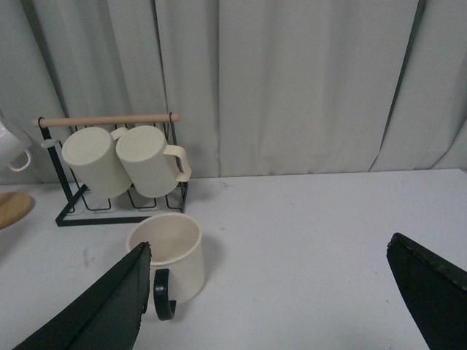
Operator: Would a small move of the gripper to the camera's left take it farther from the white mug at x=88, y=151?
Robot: no
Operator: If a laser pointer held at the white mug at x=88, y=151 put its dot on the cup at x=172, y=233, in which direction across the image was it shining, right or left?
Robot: right
